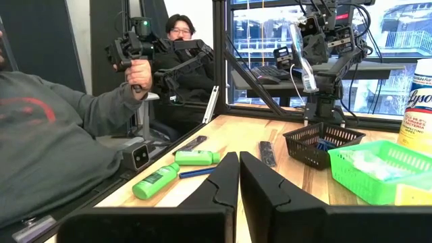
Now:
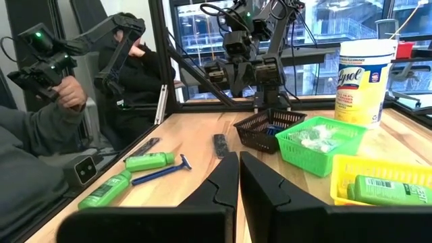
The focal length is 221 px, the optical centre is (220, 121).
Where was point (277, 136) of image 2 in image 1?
[329, 152]
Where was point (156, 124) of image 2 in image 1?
[204, 123]
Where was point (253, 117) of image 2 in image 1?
[304, 129]
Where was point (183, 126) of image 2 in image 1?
[230, 128]
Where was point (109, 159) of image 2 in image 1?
[159, 150]
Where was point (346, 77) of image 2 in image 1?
[420, 98]
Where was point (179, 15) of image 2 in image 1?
[234, 18]
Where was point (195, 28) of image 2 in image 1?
[248, 32]
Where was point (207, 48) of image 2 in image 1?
[257, 53]
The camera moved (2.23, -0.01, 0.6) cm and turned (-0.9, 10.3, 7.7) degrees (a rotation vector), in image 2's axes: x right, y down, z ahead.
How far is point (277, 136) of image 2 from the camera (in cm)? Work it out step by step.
Match in image 1: (329, 152)
Lens distortion: small
Corrected for the turn = (329, 152) rotated by (0.9, -10.3, -7.7) degrees = (286, 135)
Disparity in x = 286 - 277 = 9 px, too small to triangulate
Estimated depth ≈ 43.2 cm
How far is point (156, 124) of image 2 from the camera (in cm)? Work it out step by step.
Match in image 1: (204, 123)
Lens distortion: small
Corrected for the turn = (204, 123) rotated by (0.9, -10.3, -7.7) degrees = (163, 124)
Disparity in x = 163 - 156 = 7 px, too small to triangulate
Estimated depth ≈ 71.8 cm
